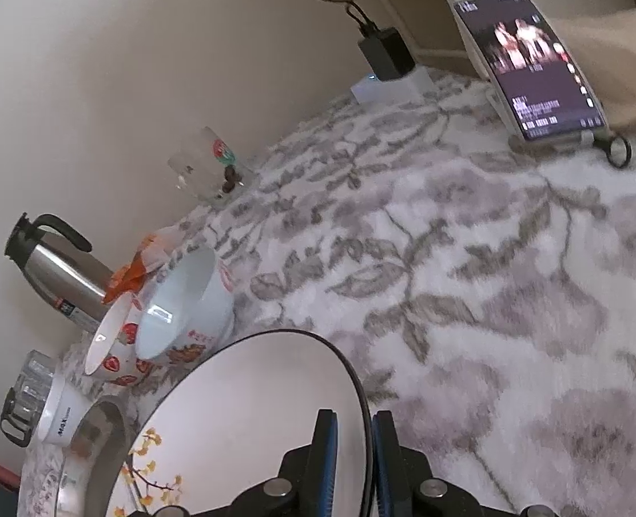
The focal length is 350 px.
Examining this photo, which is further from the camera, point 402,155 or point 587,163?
point 402,155

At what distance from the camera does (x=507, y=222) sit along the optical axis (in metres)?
0.199

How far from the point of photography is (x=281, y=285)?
291 mm

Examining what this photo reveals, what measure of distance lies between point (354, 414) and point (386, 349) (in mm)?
71

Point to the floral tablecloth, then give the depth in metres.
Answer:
(542, 325), 0.145 metres

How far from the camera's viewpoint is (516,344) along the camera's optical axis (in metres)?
0.147

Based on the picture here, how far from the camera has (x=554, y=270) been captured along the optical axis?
0.159m

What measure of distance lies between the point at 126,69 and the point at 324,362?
653mm

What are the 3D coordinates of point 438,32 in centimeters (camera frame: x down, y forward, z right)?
(-42.4, 51.6, 20.0)

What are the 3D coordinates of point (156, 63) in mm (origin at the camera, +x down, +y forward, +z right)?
(-369, 523, -294)

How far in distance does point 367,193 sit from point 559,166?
6.45 inches

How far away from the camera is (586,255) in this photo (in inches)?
5.98

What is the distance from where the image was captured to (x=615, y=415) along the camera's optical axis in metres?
0.096

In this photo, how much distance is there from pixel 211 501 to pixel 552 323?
202 millimetres

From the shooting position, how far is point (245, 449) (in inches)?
6.44

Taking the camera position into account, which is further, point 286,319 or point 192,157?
point 192,157

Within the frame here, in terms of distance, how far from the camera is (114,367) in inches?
12.47
